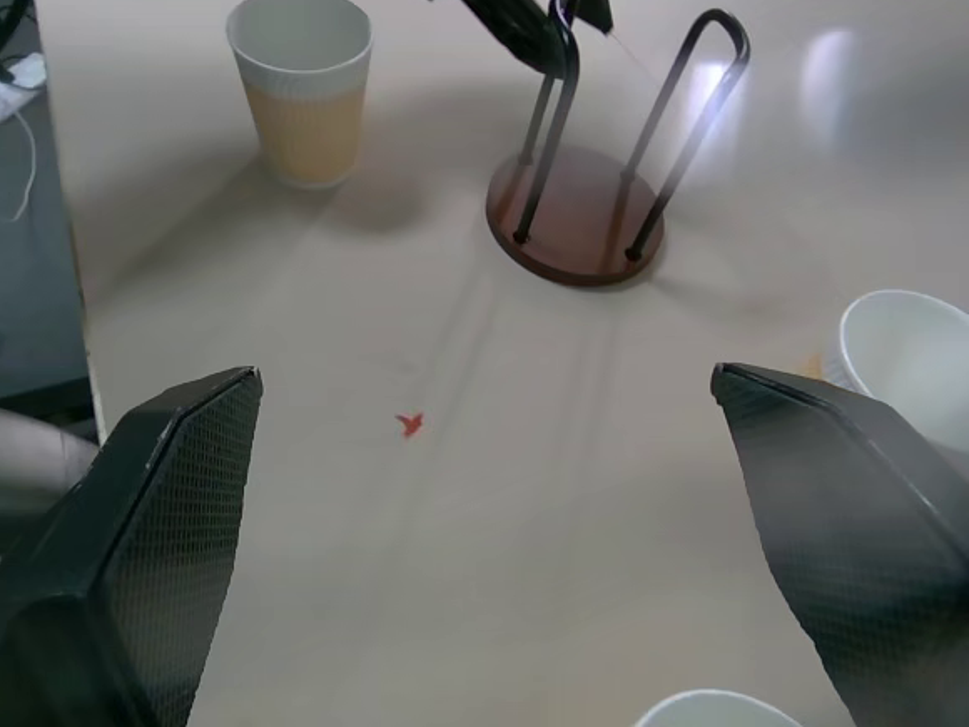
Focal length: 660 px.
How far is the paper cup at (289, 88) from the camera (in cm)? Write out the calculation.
Actual size ≈ 6.1 cm
Edges: (244, 88), (365, 88)
Size in the image = 365 - 244 = 121 px
Distance = focal length * actual size / size in the image = 660 * 6.1 / 121 = 33.3 cm
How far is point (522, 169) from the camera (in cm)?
40.7
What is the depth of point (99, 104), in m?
0.410
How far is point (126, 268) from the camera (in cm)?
34.2
